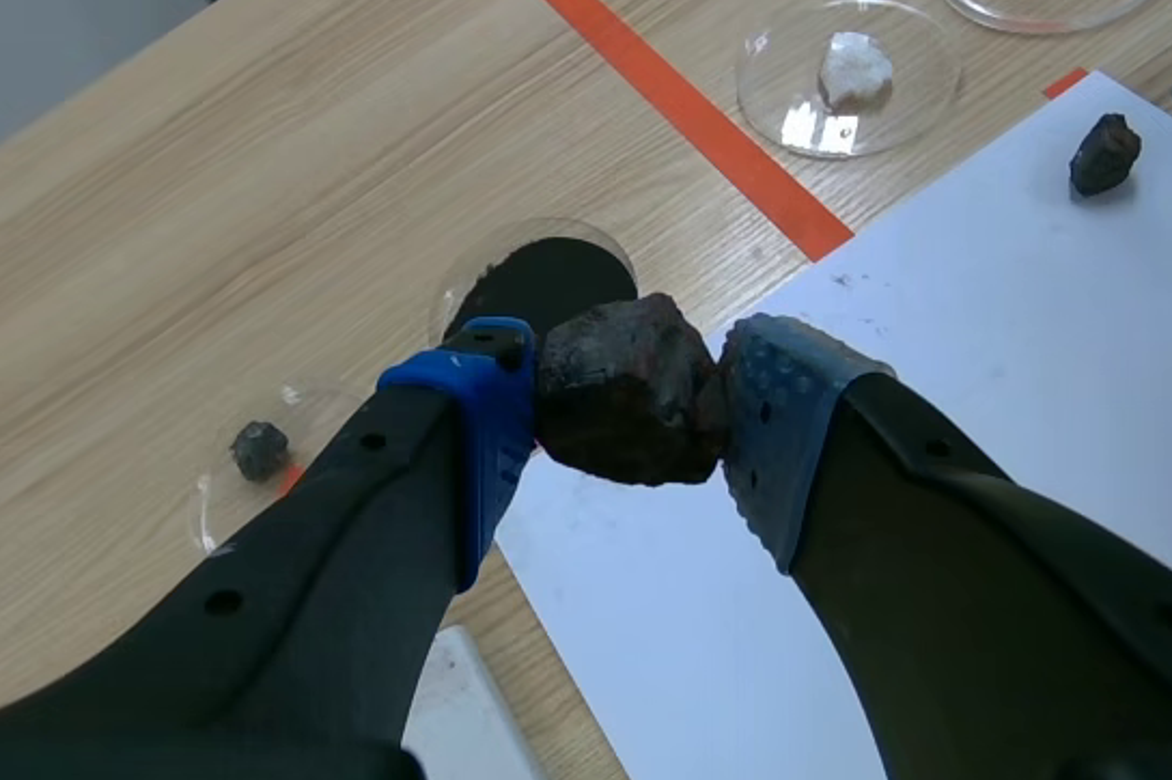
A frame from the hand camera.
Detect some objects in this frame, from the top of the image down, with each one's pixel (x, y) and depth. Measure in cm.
- white rock: [854, 74]; 34.9 cm
- clear petri dish: [543, 272]; 35.7 cm
- black powder: [543, 283]; 35.5 cm
- blue plastic object: [496, 404]; 12.6 cm
- clear petri dish: [220, 503]; 35.3 cm

